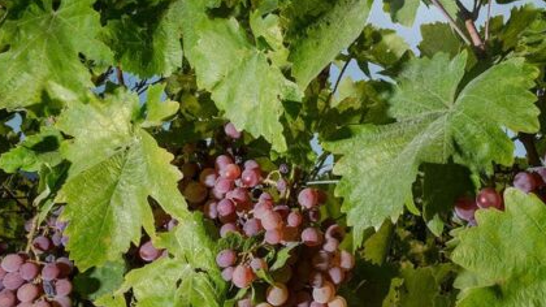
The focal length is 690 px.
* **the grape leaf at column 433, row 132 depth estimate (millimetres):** 513
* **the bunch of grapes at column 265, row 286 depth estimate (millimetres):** 618
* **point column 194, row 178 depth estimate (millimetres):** 672
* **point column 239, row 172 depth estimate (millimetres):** 649
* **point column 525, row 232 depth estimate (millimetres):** 461
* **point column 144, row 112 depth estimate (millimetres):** 602
